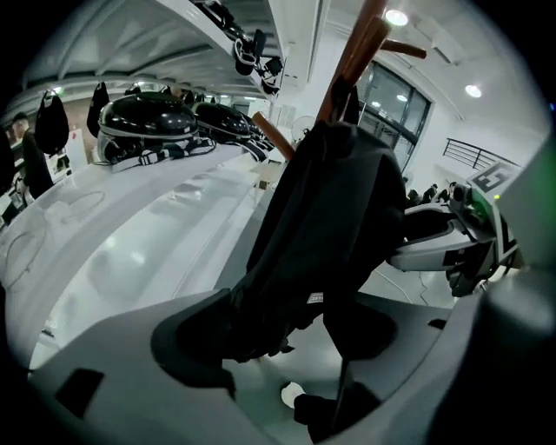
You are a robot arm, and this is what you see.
Input: Estimate the camera's range to the surface at (305, 124).
Output: From the lens, the surface at (305, 124) is about 314.4 cm away.
Input: Estimate the camera's range to the surface at (281, 141).
Output: From the lens, the surface at (281, 141) is about 15.8 cm away.
Input: Estimate the camera's range to the surface at (182, 121).
Output: From the lens, the surface at (182, 121) is about 31.9 cm away.
Input: Estimate the camera's range to the surface at (222, 158).
Output: From the lens, the surface at (222, 158) is about 51.9 cm away.
